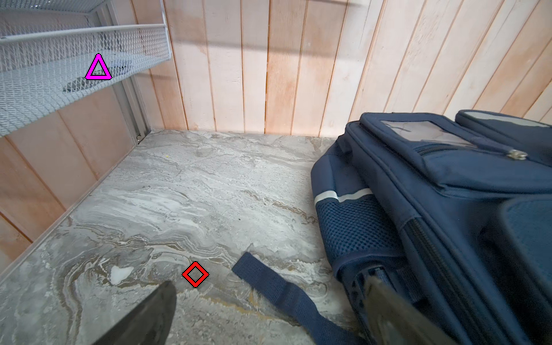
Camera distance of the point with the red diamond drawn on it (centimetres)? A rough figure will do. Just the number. 20
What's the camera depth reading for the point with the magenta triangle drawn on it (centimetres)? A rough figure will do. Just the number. 23
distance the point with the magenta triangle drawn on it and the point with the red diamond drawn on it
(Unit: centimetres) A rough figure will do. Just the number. 25
